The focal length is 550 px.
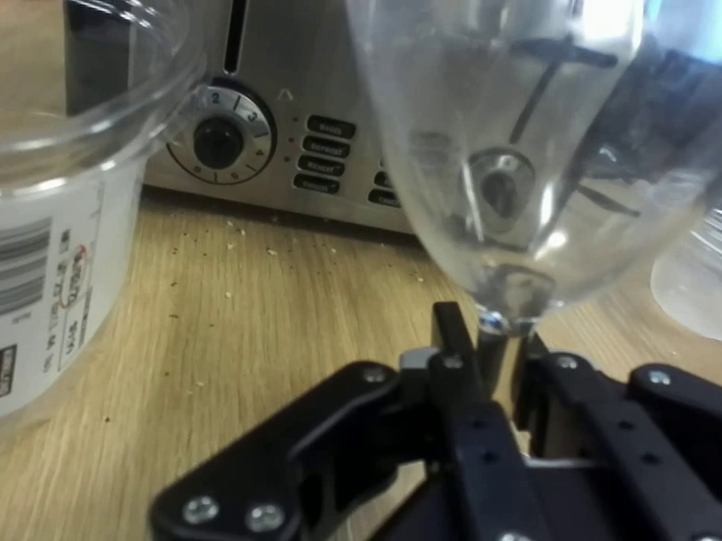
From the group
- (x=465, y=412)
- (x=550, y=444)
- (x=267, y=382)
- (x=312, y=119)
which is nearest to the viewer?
(x=465, y=412)

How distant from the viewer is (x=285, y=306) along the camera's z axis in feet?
0.827

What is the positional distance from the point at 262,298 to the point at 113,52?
12.4 centimetres

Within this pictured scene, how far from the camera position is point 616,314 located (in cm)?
33.0

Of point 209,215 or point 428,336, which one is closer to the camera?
point 428,336

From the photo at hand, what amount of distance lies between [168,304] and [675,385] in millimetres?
188

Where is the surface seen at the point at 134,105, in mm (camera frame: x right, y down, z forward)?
(-57, -42, 143)

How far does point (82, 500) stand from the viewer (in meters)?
0.161

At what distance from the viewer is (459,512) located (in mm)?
78

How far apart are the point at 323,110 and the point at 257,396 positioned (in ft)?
0.456

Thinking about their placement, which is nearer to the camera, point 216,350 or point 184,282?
point 216,350

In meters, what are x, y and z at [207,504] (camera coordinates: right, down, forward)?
(-0.023, 0.035, 0.084)

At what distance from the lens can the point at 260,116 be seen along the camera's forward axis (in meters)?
0.262

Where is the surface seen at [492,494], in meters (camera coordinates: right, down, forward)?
(0.018, 0.031, 0.077)

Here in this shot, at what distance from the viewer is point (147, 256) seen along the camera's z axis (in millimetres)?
254

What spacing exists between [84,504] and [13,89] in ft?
0.951

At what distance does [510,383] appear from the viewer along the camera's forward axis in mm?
146

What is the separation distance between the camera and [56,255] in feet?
0.464

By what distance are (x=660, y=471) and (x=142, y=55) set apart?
24.5 centimetres

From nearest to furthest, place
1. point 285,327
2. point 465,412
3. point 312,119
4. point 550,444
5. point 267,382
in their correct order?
point 465,412 → point 550,444 → point 267,382 → point 285,327 → point 312,119

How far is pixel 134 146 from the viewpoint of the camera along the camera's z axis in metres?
0.146

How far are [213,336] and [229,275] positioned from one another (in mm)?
41

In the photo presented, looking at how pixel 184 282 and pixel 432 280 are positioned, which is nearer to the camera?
pixel 184 282
